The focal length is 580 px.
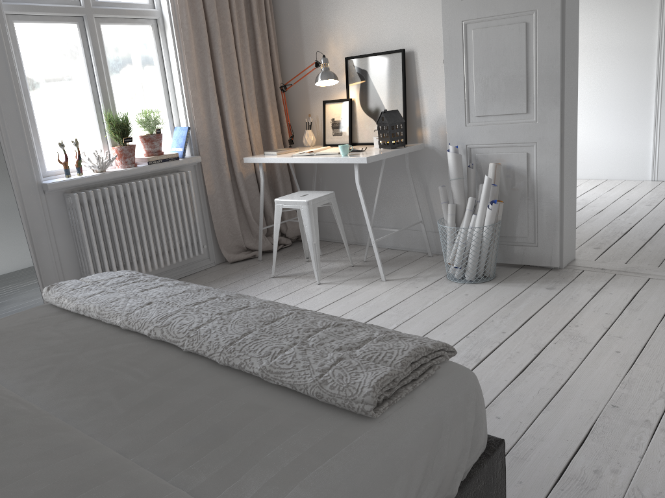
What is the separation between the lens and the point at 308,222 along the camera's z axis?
11.9ft

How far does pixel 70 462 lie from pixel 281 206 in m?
2.79

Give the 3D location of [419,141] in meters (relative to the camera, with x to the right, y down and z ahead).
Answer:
(0.59, -0.72, 3.90)

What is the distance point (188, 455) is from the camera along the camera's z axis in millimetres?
1066

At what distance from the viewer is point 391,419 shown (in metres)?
1.14

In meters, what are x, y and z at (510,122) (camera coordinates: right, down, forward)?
(1.04, -0.73, 3.37)

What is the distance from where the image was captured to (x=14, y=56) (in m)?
3.21

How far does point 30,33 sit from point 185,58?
97cm

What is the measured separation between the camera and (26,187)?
3.24 m

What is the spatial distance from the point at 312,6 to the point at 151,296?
309 centimetres

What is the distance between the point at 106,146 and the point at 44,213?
0.62 m

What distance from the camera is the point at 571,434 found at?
1.91 m

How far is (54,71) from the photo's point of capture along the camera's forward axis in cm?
343

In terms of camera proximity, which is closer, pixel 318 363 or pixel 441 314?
pixel 318 363

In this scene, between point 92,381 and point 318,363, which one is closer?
point 318,363

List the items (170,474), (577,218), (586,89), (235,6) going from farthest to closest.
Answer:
(586,89) → (577,218) → (235,6) → (170,474)

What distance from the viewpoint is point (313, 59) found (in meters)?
4.30

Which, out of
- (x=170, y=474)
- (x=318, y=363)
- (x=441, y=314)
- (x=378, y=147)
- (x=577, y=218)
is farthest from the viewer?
(x=577, y=218)

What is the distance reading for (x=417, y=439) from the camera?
1.12 meters

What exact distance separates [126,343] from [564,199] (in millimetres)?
2701

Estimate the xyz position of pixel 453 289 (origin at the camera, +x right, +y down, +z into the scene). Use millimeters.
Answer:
(700, 246, 3326)

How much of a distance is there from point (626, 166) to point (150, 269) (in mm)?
4815

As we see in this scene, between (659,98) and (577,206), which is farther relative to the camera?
(659,98)
